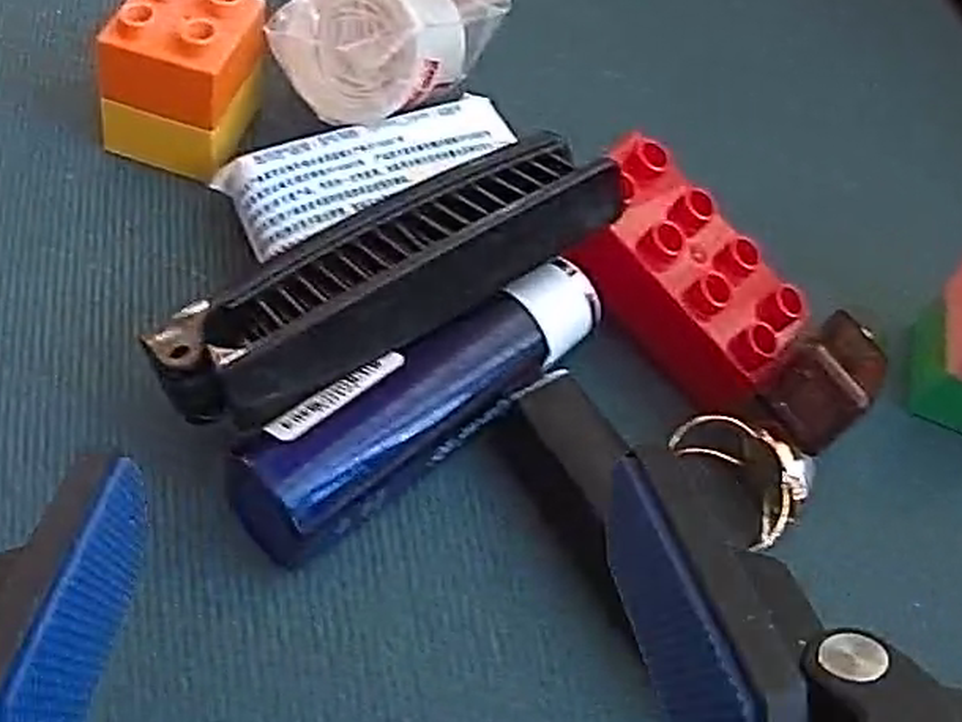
Query: Counting pixel columns from the left edge, does the black comb sit in a higher-numbered column than the red brick at 686,264?
Result: no
Query: Would the blue tube have to move leftward in the image to sit directly above or below the red brick at 686,264?
Result: no
Query: If this photo were mirrored by mistake, on which side of the orange-on-yellow brick at 182,66 would the blue tube appear, right or left?
Result: left
Query: Treating the image as a 2D array with row 0 at the bottom, is the blue tube in a lower-numbered row than the black comb?
Result: yes
Query: Which would survive longer if the image were gradually cropped from the left: the brown lighter or the orange-on-yellow brick at 182,66?
Result: the brown lighter
Query: In the horizontal range covered by the brown lighter and the black comb, is the brown lighter at the left or right end?
Result: right
